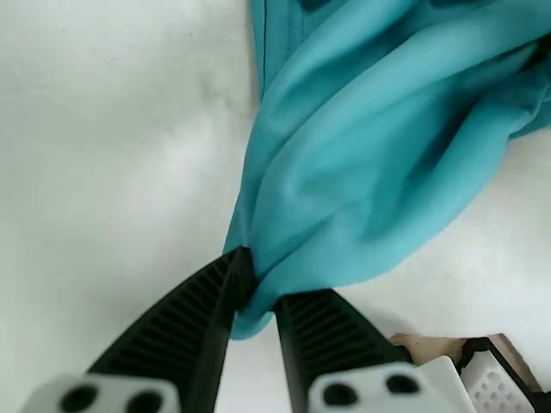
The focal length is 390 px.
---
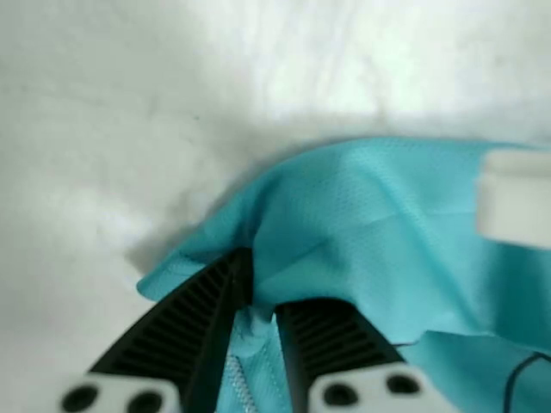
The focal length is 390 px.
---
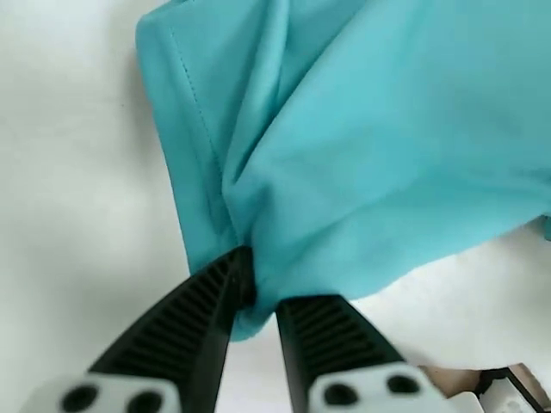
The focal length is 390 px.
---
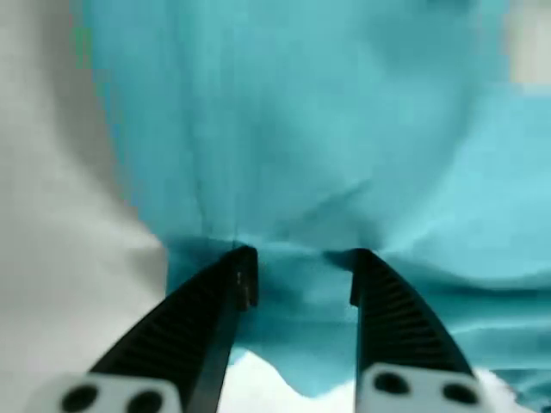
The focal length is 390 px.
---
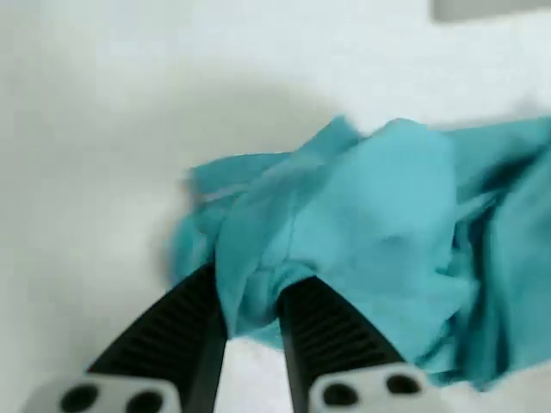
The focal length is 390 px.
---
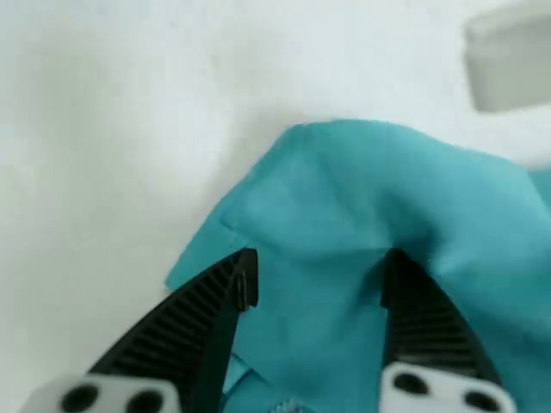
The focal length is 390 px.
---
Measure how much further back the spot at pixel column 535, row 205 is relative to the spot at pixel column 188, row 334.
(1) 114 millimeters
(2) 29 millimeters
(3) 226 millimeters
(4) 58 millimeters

2

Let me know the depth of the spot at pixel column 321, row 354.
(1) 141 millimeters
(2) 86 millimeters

1

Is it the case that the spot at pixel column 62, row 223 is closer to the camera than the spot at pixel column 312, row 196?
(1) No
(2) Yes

1

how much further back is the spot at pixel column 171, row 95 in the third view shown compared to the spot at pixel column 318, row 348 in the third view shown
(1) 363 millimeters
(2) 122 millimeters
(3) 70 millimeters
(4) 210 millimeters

3

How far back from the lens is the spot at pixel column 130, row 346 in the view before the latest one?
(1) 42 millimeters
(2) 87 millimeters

2

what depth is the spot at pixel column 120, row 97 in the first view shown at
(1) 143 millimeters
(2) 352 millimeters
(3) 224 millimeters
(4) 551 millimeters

3

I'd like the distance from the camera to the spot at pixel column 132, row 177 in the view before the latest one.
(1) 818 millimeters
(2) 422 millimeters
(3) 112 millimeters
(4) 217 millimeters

4

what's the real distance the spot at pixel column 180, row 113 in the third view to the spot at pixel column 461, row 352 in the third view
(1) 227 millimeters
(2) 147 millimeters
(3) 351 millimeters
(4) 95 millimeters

1

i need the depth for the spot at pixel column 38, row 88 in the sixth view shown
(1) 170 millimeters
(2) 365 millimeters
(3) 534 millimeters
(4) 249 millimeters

1

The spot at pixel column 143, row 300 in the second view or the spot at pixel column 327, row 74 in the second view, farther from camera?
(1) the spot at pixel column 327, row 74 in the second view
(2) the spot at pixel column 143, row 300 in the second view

2

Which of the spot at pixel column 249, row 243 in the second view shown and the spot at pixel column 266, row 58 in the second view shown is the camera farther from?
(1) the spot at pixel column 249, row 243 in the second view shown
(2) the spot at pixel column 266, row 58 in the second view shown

1

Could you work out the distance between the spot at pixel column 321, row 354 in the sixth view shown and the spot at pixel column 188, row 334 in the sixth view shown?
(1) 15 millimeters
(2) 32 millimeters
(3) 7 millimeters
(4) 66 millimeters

4

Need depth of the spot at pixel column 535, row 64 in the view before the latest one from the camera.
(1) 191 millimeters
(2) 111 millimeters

1

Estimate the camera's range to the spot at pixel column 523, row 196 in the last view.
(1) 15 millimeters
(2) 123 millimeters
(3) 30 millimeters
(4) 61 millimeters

2

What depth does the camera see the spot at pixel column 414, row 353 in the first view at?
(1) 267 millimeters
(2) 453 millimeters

1

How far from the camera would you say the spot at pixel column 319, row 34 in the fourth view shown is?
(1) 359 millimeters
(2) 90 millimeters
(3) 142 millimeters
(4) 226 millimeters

2

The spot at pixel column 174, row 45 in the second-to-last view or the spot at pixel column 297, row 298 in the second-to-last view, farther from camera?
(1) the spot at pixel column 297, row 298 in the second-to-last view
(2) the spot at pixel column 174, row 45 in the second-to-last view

2

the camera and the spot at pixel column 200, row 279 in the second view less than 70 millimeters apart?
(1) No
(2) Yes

1

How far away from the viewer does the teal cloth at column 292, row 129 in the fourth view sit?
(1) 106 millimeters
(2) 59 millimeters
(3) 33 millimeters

1

